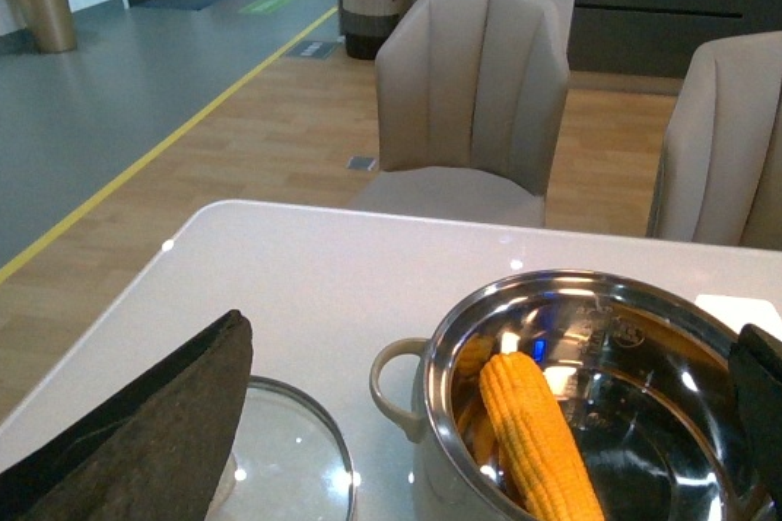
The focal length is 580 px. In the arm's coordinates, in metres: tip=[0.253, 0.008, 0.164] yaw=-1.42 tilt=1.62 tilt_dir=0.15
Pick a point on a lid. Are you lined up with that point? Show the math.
Lid: pixel (285, 467)
Where the gripper would land if it went straight down: below the image
Offset right in the image ~ -0.120 m
Offset up in the image ~ 0.248 m
Image right, in the arm's axes = (cos(yaw), sin(yaw)) = (cos(-1.42), sin(-1.42)) = (0.150, -0.989)
Image up, in the arm's axes = (-sin(yaw), cos(yaw)) = (0.989, 0.150)
Move = offset right * image right + offset up * image up = -0.120 * (0.150, -0.989) + 0.248 * (0.989, 0.150) = (0.227, 0.156) m
Target = tip + move = (0.253, 0.008) + (0.227, 0.156) = (0.480, 0.164) m
Distance to move = sqrt(0.227**2 + 0.156**2) = 0.275 m
Lined up (within 0.02 m)? 0.275 >= 0.02, so no
